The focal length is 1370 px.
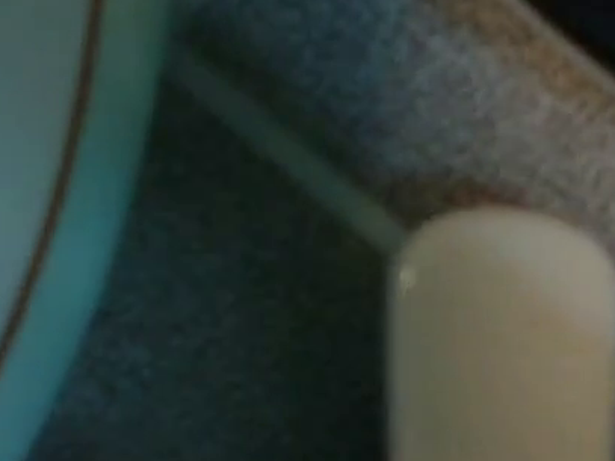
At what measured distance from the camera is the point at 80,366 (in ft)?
0.388

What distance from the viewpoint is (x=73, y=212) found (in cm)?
9.7

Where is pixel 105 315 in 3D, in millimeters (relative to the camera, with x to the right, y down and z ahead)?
(-17, 7, 117)

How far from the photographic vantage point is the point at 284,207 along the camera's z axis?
11.5 cm

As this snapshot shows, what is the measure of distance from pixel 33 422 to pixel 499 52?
0.047 meters

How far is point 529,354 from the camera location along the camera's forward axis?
0.110 meters

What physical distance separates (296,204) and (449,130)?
0.53 inches

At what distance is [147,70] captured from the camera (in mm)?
98

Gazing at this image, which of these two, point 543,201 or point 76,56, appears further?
point 543,201

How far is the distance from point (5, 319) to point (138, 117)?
1.8 centimetres

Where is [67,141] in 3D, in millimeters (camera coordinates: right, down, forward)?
(-17, -6, 96)

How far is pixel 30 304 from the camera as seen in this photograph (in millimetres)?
98

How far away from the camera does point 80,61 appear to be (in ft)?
0.311

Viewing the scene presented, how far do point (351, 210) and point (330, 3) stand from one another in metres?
0.017

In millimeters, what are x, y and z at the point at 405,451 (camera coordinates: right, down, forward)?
(8, 17, 110)

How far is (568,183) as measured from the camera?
0.116m

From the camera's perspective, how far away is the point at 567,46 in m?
0.092

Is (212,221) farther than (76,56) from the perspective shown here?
Yes
